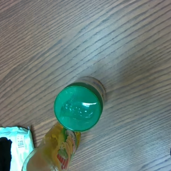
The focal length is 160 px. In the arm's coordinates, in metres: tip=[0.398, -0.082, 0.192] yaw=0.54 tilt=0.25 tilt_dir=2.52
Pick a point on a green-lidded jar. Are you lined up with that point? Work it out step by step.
Green-lidded jar: pixel (78, 108)
Spot straight below the gripper: (106, 85)
Offset right in the picture ≈ -0.034 m
Offset up in the picture ≈ -0.016 m
Picture right, in the arm's axes = (cos(yaw), sin(yaw)) = (cos(0.54), sin(0.54)) = (0.858, 0.514)
Picture up, in the arm's axes = (-sin(yaw), cos(yaw)) = (-0.514, 0.858)
Move = offset right * picture right + offset up * picture up = -0.034 * (0.858, 0.514) + (-0.016) * (-0.514, 0.858) = (-0.021, -0.031) m
Goal = tip + move = (0.398, -0.082) + (-0.021, -0.031) = (0.377, -0.113) m
Distance to move = sqrt((-0.021)^2 + (-0.031)^2) = 0.037 m
Lined up (within 0.02 m)? 0.037 >= 0.02, so no
